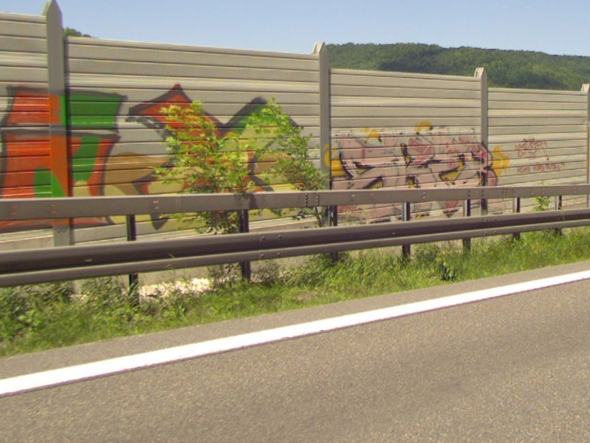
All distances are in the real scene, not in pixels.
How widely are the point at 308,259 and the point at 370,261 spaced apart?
1.18m

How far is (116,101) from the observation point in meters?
8.75

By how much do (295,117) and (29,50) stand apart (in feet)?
12.5

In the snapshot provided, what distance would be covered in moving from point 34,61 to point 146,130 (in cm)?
154

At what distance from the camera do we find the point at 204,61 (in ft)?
30.8

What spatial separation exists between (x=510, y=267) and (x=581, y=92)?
7235 millimetres

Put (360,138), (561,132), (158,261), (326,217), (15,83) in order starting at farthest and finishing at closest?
1. (561,132)
2. (360,138)
3. (326,217)
4. (15,83)
5. (158,261)

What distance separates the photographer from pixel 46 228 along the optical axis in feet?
27.9

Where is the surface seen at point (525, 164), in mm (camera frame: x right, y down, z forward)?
(4907, -1136, 13921)

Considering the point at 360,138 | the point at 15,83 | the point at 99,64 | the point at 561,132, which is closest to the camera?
the point at 15,83

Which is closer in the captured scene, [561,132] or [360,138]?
[360,138]

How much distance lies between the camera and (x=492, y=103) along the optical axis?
42.9ft

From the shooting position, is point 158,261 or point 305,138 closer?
point 158,261

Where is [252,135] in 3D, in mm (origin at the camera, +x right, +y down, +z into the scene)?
(-530, -1066, 8753)

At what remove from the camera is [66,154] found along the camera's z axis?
849cm

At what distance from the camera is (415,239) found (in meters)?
9.20

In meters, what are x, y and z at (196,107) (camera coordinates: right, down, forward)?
(-1.18, -1.32, 8.24)

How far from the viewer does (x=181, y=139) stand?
8.34 m

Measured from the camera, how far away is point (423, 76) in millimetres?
11869

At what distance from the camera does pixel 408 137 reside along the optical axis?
11737 mm

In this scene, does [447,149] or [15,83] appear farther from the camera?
[447,149]

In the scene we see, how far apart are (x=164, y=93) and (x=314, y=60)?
254 centimetres

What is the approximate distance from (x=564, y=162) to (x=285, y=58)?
309 inches
